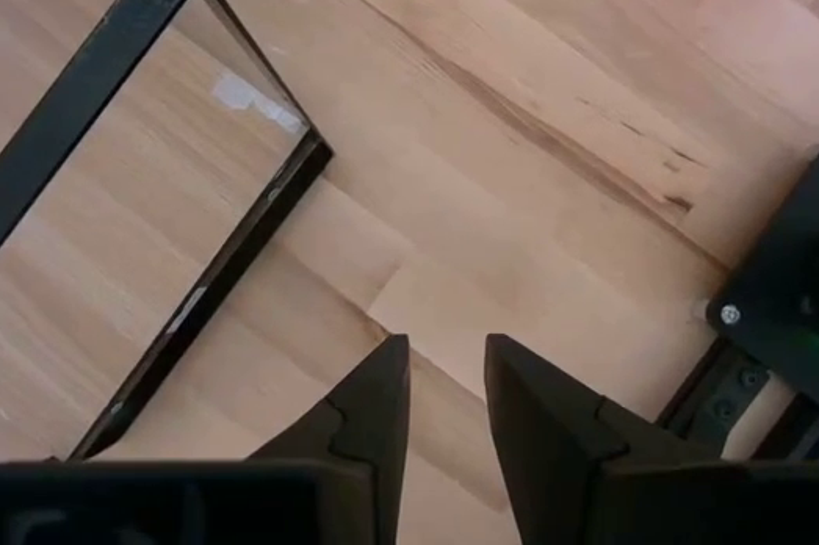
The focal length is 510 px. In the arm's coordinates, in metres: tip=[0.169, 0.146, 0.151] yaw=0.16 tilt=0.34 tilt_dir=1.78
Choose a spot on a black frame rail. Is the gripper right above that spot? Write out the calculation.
Black frame rail: at (147, 5)
Spot straight below the gripper: (430, 294)
Offset right in the picture ≈ -0.063 m
Offset up in the picture ≈ 0.071 m
Picture right, in the arm's axes = (cos(yaw), sin(yaw)) = (cos(0.16), sin(0.16)) = (0.987, 0.159)
Picture up, in the arm's axes = (-sin(yaw), cos(yaw)) = (-0.159, 0.987)
Move = offset right × picture right + offset up × picture up = -0.063 × (0.987, 0.159) + 0.071 × (-0.159, 0.987) = (-0.073, 0.060) m
New position = tip + move = (0.169, 0.146) + (-0.073, 0.060) = (0.096, 0.206) m
Distance to move = √((-0.073)² + 0.060²) = 0.094 m
Lined up (within 0.02 m)? 0.094 ≥ 0.02, so no
